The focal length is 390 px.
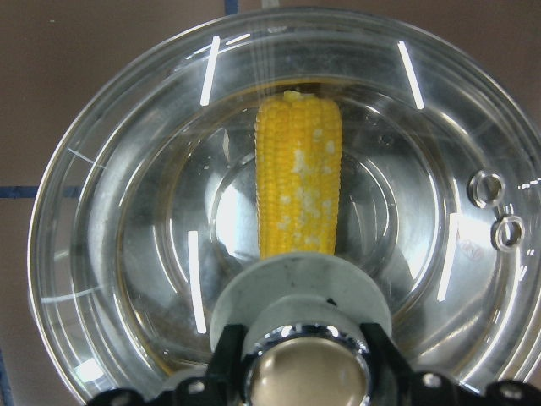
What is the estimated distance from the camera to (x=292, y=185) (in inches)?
8.72

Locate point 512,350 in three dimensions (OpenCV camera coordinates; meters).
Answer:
(0.127, 0.078, 0.206)

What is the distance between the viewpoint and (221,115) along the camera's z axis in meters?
0.217

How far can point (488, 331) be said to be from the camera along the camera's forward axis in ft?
0.680

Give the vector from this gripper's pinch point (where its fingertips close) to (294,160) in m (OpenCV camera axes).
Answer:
(0.001, -0.081, 0.058)

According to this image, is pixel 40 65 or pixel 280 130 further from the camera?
pixel 40 65

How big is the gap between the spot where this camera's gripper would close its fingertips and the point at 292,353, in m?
0.035

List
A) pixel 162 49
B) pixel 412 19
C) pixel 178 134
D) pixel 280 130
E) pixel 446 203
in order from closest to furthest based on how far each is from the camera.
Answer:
pixel 162 49 < pixel 178 134 < pixel 280 130 < pixel 446 203 < pixel 412 19

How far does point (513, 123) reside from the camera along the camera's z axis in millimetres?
170

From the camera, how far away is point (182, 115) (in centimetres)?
18.1

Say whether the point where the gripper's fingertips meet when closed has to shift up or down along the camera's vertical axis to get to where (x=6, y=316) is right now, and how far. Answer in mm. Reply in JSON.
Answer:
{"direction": "down", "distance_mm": 48}

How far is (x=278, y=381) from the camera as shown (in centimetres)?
12.8

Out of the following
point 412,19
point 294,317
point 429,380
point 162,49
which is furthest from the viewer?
point 412,19

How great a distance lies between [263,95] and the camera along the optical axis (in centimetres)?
20.2

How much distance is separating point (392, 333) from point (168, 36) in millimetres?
272

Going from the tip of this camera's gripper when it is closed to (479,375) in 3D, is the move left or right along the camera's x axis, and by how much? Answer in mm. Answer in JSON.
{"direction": "right", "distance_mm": 100}

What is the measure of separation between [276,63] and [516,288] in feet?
0.535

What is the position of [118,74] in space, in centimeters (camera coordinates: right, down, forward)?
(-6.5, -5.4, 16.6)

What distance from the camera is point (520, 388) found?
10.1 cm

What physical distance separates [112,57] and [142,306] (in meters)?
0.189

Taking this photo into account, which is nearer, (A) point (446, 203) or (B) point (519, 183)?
(B) point (519, 183)

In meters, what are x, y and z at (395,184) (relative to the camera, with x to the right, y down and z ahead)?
(0.085, -0.013, 0.271)

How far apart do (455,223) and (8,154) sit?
34.6 cm

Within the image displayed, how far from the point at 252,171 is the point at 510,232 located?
159mm

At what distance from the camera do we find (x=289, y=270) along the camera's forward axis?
14.9cm

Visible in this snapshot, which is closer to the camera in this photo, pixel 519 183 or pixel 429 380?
pixel 429 380

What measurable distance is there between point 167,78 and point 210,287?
16.0 cm
